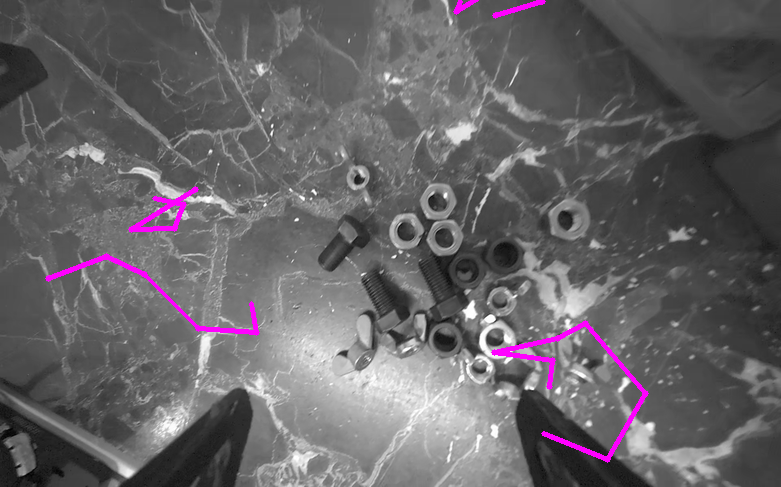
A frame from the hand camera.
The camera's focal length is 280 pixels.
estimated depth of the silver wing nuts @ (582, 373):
17.5 centimeters
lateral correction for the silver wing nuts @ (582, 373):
right: 13.0 centimeters
